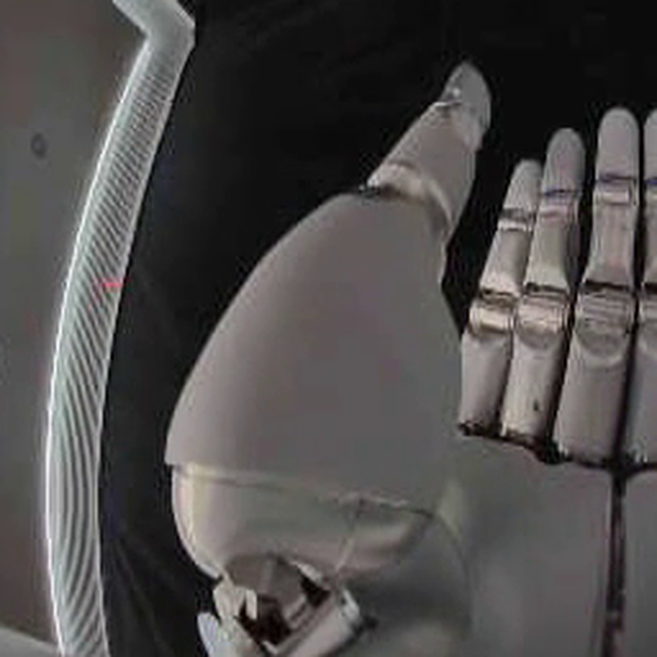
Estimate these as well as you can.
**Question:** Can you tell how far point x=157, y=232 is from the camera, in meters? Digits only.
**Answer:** 1.21

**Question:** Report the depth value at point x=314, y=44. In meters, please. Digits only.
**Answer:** 0.87

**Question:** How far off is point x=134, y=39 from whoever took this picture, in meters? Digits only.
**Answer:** 1.26

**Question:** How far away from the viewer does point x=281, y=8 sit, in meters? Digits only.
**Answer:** 1.02

